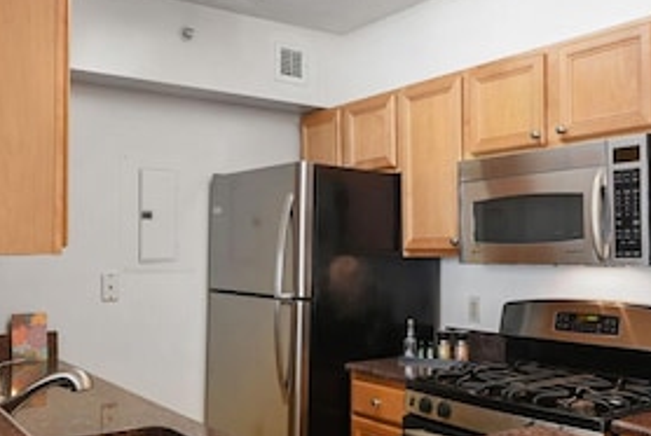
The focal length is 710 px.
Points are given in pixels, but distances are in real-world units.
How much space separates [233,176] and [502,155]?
1.24m

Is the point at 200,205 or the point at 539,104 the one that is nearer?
the point at 539,104

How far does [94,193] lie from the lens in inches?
125

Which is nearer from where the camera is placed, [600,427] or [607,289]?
[600,427]

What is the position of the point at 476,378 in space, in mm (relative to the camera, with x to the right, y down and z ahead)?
(533, 581, 2606)

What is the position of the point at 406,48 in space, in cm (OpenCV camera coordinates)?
(36, -78, 338)

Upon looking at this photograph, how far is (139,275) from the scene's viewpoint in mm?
3284

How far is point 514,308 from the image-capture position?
3.00 meters

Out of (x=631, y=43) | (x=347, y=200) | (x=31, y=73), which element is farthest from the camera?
(x=347, y=200)

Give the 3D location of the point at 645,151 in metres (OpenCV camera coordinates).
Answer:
(0.99, -0.20, 2.34)

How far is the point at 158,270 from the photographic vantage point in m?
3.34

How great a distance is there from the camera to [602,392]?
235 cm

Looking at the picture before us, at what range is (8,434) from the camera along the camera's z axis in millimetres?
1044

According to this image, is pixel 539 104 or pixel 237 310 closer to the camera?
pixel 539 104

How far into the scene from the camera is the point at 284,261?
2969 millimetres

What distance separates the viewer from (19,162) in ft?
5.73

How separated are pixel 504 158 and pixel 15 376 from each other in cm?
201

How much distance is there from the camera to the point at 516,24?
294 centimetres

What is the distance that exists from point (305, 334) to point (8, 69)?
5.23 ft

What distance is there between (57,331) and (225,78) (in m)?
1.39

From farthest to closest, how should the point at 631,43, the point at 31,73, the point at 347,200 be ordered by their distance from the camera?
the point at 347,200
the point at 631,43
the point at 31,73

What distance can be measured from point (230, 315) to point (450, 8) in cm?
169

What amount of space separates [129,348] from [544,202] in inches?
75.3
